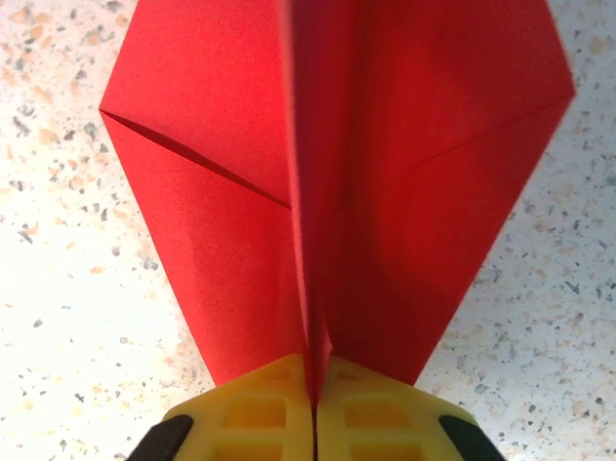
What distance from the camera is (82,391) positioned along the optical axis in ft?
0.323

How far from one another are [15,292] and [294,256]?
0.227 feet

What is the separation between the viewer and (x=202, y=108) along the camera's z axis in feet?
0.295

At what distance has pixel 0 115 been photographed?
0.086 meters

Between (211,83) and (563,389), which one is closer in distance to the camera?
(211,83)

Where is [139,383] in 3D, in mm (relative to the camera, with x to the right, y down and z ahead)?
(-44, 40, 100)

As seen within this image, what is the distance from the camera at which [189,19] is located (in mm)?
86

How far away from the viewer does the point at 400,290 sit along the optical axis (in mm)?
100

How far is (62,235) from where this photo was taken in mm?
92

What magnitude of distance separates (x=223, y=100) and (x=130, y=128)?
0.022 metres

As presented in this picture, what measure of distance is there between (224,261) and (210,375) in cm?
3.2

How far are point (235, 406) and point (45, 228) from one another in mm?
64

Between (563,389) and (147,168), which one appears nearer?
(147,168)

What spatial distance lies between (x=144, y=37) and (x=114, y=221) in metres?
0.043

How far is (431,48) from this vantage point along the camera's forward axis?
0.089m

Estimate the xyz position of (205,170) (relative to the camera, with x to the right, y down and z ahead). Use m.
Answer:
(-0.025, -0.014, 0.092)

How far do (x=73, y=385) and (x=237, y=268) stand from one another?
5.3 centimetres

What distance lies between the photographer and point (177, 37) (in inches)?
3.40

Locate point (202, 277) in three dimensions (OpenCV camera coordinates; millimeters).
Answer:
(-27, 12, 96)

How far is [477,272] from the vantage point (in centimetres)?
10.2
